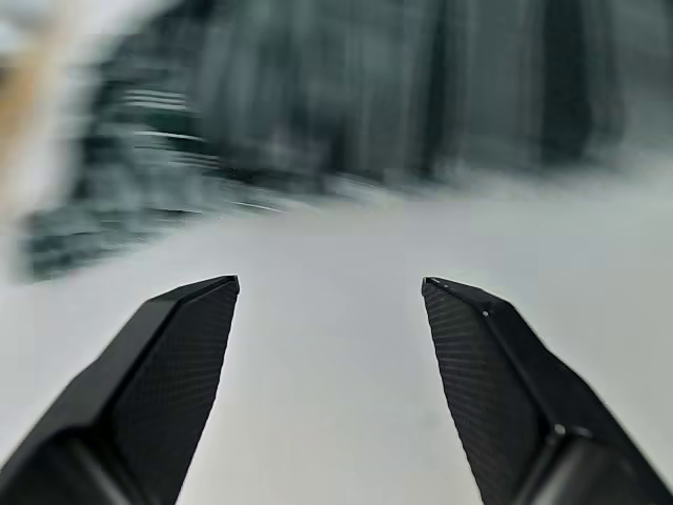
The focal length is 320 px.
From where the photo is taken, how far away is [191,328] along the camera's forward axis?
7.1 centimetres

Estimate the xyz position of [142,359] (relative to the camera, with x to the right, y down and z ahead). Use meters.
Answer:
(-0.035, 0.016, 0.056)

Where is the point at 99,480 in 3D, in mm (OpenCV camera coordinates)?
(-39, 34, 51)

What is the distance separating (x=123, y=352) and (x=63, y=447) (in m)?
0.02

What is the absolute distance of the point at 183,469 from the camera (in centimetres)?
6.7

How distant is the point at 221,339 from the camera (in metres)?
0.09

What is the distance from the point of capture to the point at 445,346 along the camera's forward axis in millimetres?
86

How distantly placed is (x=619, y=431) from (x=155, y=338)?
0.08 meters

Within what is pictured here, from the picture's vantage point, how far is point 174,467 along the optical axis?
0.06 meters

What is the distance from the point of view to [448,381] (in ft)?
0.28

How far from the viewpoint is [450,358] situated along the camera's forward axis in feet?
0.27

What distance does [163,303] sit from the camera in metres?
0.07

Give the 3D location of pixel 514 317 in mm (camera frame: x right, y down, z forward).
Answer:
(36, 10, 66)

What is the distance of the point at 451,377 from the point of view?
0.08 m
